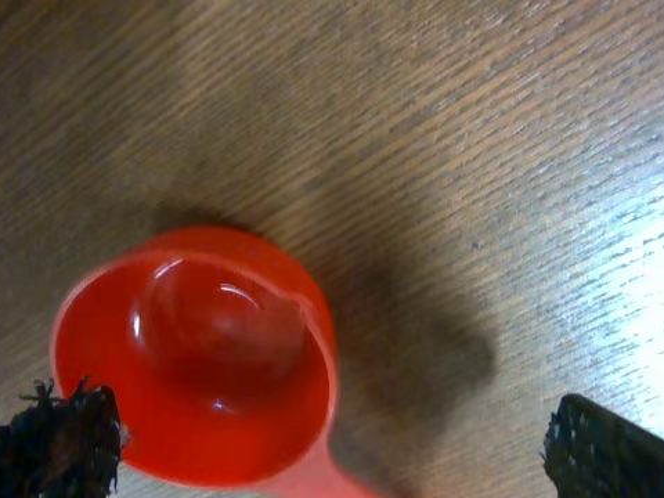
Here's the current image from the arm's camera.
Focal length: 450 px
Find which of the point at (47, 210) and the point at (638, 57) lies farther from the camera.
the point at (47, 210)
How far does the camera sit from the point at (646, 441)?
approximately 0.068 m
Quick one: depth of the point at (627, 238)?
approximately 0.103 m
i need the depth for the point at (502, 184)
approximately 0.105 m
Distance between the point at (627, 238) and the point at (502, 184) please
approximately 0.032 m
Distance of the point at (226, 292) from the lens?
approximately 0.119 m
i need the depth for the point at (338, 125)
approximately 0.108 m
